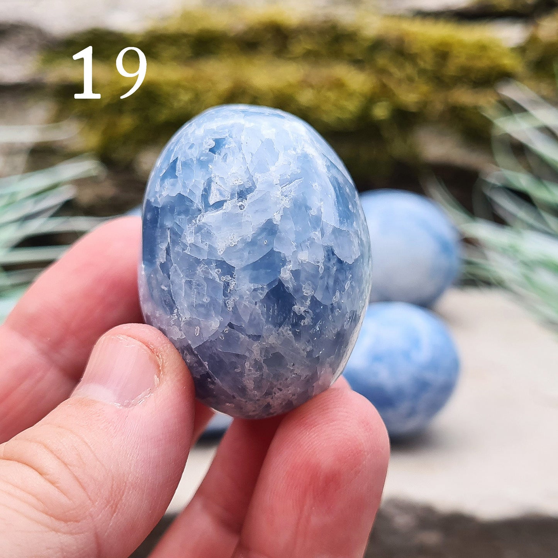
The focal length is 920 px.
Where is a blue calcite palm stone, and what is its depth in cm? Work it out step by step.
Pixel: (255, 259)
Edges: (235, 105), (271, 415)
Size in the image = sqrt((271 - 235)^2 + (415 - 105)^2) = 312 px
Physical size ≈ 5.4 cm
Distance from the camera = focal length * physical size / size in the image = 920 * 5.4 / 312 = 15.9 cm
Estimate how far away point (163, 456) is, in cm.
15.7
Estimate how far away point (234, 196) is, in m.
0.158
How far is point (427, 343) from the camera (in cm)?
22.3
